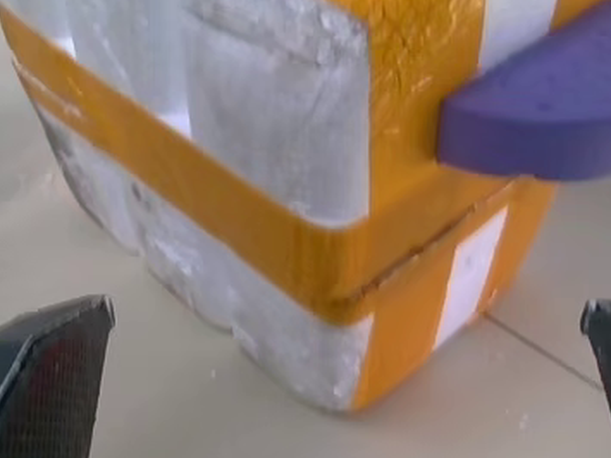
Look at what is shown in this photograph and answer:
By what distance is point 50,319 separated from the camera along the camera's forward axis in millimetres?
80

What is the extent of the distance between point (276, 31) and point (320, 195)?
50 mm

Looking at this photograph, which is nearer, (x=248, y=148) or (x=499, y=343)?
(x=248, y=148)

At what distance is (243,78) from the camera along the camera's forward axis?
0.208 metres

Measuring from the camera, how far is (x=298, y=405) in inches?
12.90

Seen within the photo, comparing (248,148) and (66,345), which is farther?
(248,148)

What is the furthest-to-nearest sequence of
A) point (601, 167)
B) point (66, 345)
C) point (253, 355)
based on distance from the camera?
point (253, 355) → point (601, 167) → point (66, 345)

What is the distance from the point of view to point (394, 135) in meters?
0.200

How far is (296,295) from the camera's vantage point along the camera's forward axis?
25.6 cm

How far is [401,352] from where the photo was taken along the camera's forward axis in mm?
303

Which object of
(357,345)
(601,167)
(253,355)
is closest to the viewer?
(601,167)

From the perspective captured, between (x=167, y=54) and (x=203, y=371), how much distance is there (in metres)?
0.171

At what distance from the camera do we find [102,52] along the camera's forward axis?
27.1 cm

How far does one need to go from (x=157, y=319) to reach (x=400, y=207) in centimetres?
18.6

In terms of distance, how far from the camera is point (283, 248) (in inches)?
9.65

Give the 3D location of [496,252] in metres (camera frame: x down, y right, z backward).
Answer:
(0.011, 0.087, -0.318)

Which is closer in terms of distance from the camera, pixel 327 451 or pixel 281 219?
pixel 281 219

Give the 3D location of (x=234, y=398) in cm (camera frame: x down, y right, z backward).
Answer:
(8.4, -3.5, -33.0)

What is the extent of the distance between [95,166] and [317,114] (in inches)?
7.60

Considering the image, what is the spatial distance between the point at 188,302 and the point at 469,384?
0.488ft

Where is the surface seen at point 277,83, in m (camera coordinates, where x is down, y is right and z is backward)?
(-0.041, -0.008, -0.198)

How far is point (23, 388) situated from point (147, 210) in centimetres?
26.7

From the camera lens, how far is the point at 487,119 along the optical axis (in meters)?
0.197
